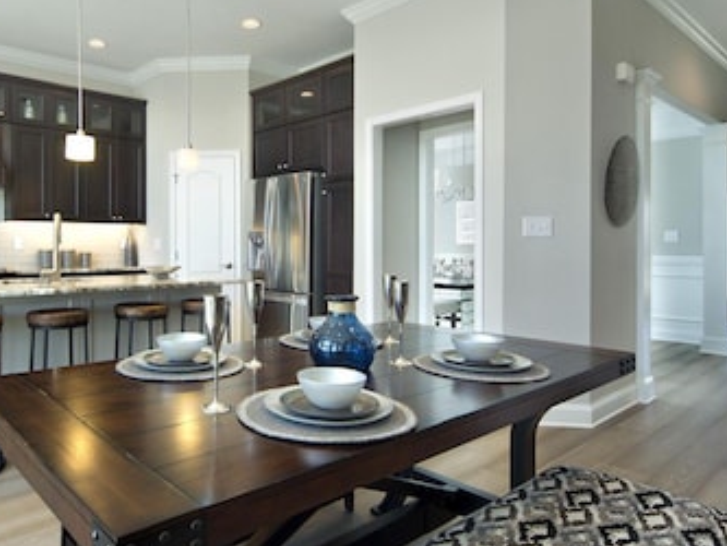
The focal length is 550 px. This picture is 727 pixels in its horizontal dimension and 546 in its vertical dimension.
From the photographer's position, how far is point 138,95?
5.56 meters

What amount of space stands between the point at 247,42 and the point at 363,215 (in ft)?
6.74

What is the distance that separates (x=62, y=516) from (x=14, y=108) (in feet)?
16.1

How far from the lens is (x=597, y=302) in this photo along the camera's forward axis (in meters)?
3.75

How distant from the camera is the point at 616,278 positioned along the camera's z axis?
3970 mm

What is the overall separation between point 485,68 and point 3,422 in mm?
3389

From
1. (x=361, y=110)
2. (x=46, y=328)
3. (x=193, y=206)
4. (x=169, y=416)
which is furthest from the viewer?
(x=193, y=206)

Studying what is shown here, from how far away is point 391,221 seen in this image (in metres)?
4.52

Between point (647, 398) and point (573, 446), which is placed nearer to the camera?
point (573, 446)

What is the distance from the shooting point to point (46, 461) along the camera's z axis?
3.00 ft

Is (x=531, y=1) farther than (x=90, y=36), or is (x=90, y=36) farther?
(x=90, y=36)

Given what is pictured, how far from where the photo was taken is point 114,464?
3.06 feet

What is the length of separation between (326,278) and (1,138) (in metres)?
3.19

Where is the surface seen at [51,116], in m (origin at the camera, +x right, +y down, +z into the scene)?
(-2.99, -1.49, 4.73)

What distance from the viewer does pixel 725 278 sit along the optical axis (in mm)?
6378

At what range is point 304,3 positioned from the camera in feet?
13.5

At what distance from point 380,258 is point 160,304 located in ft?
5.95

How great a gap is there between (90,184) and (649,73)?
15.4 ft

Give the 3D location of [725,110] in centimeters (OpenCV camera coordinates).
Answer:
(340, -162, 620)

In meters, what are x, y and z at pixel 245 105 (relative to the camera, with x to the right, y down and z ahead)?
(-1.23, -1.69, 5.38)

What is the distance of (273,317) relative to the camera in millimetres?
5025

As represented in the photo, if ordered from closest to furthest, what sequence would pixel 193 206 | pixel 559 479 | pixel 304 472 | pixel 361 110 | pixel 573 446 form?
pixel 304 472 → pixel 559 479 → pixel 573 446 → pixel 361 110 → pixel 193 206

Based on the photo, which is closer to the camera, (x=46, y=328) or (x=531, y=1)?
(x=46, y=328)
